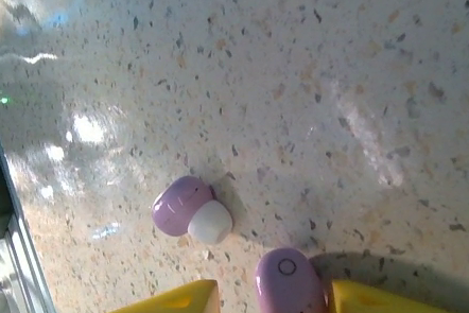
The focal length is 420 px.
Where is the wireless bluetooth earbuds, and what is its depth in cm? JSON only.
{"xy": [290, 293], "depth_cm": 9.3}
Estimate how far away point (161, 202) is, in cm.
12.3
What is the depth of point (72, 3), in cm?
17.8
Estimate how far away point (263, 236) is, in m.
0.113
